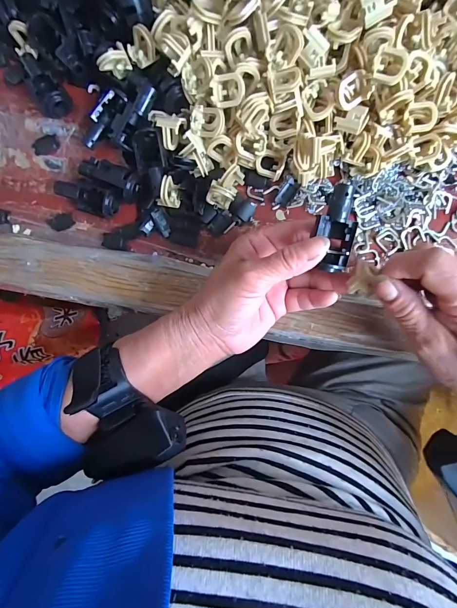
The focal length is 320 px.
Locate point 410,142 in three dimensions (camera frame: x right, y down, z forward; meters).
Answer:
(0.148, -0.131, 0.258)

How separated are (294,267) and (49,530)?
18.6cm

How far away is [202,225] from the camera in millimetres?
284

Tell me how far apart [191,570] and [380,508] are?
167 millimetres

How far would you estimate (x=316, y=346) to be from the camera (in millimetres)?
275

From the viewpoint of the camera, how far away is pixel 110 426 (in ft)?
0.70

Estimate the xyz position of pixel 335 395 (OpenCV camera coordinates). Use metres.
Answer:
(0.128, 0.109, 0.378)

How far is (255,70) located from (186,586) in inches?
12.58

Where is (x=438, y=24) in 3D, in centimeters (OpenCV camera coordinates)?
(15.9, -21.1, 24.0)

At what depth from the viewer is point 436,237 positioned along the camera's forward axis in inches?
10.90

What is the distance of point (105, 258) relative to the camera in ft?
0.89

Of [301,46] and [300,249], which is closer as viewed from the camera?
[300,249]

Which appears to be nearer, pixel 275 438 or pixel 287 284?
pixel 287 284

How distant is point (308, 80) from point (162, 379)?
0.25 metres

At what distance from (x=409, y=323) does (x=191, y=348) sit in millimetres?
138

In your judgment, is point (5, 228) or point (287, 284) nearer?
point (287, 284)

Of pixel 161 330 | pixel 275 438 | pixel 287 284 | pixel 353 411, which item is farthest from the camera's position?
pixel 353 411

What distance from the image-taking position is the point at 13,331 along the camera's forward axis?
72.5 centimetres

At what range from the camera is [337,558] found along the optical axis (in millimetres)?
149

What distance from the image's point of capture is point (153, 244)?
0.28 m

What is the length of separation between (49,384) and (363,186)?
11.50 inches

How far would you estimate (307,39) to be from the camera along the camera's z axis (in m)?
0.22

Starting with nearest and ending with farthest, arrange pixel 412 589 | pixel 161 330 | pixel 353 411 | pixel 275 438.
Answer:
pixel 412 589 → pixel 161 330 → pixel 275 438 → pixel 353 411
